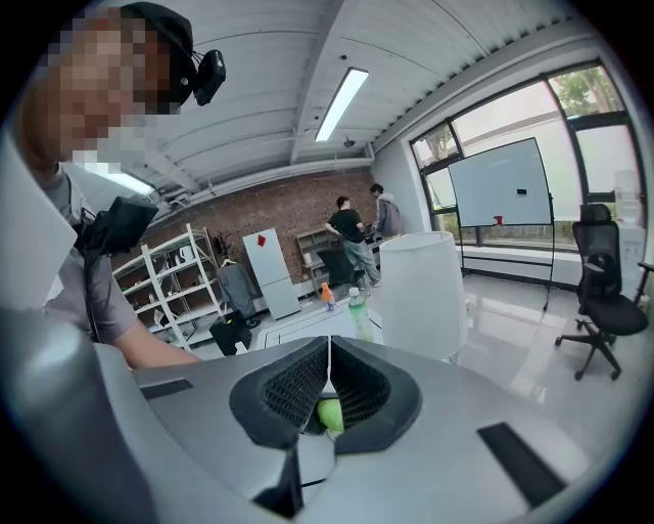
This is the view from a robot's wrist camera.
the point at (293, 169) depth estimate:
2.56m
the point at (394, 173) vs the point at (222, 161) closest:
the point at (222, 161)
nearest to cam (the point at (313, 186)|the point at (209, 352)):
the point at (209, 352)
distance from camera to the point at (233, 220):
2.70m
the point at (305, 270) depth (from camera):
3.26m
